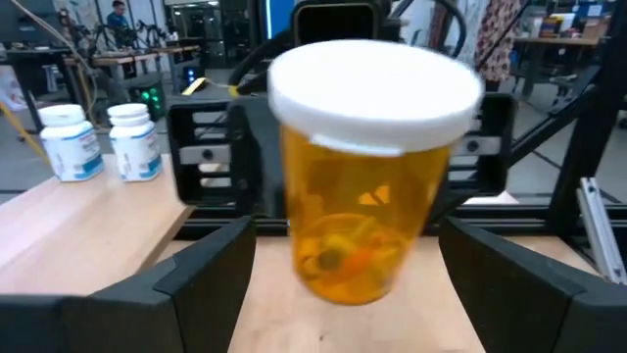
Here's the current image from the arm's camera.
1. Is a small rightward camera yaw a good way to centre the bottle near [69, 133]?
no
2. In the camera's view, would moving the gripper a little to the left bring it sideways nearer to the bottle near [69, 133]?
yes
